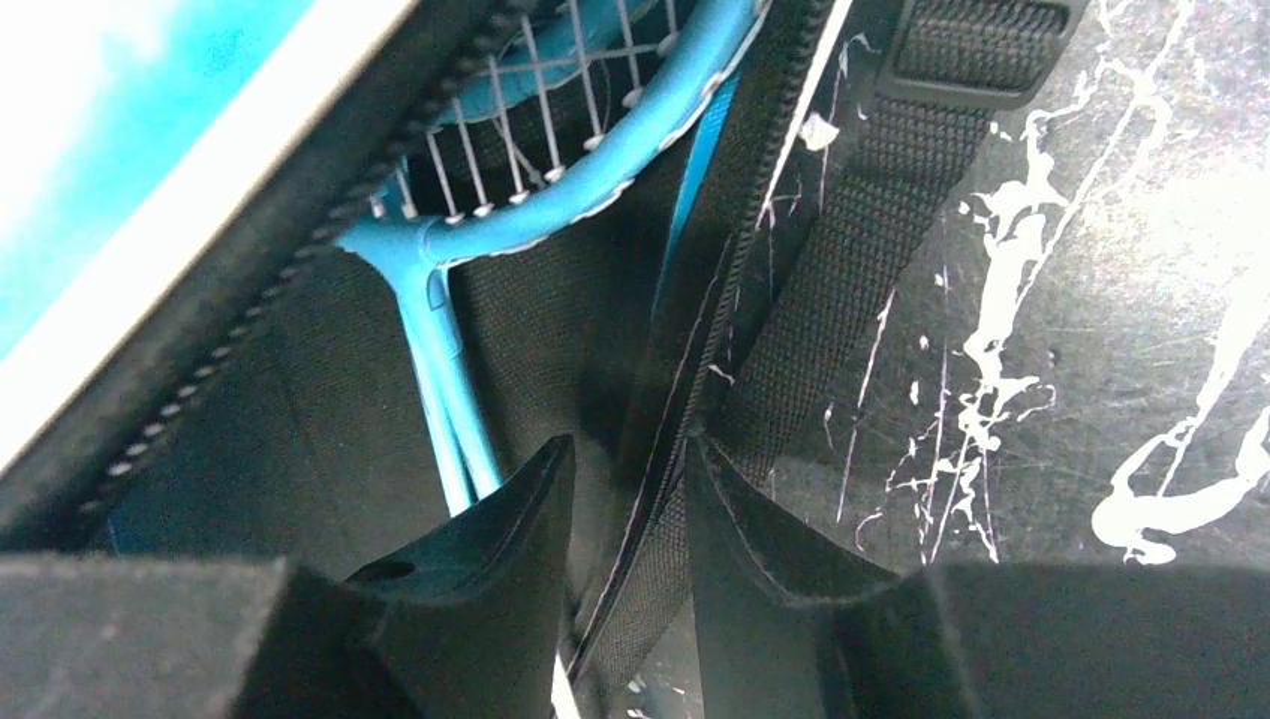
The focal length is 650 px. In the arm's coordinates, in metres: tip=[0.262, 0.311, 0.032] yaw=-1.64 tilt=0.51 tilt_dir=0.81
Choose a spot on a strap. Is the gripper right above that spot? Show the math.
Strap: pixel (977, 48)
Going straight down, the gripper lands at: (645, 429)
Gap right in the image ≈ 0.053 m
Gap up in the image ≈ 0.085 m
Image right, in the arm's axes = (cos(yaw), sin(yaw)) = (cos(-1.64), sin(-1.64)) = (-0.069, -0.998)
Image up, in the arm's axes = (-sin(yaw), cos(yaw)) = (0.998, -0.069)
Move = gap right * image right + gap up * image up = 0.053 * (-0.069, -0.998) + 0.085 * (0.998, -0.069) = (0.081, -0.059) m
New position = tip + move = (0.262, 0.311) + (0.081, -0.059) = (0.343, 0.252) m
Distance to move = sqrt(0.081^2 + (-0.059)^2) = 0.100 m
Lined up (within 0.02 m)? 0.100 >= 0.02, so no
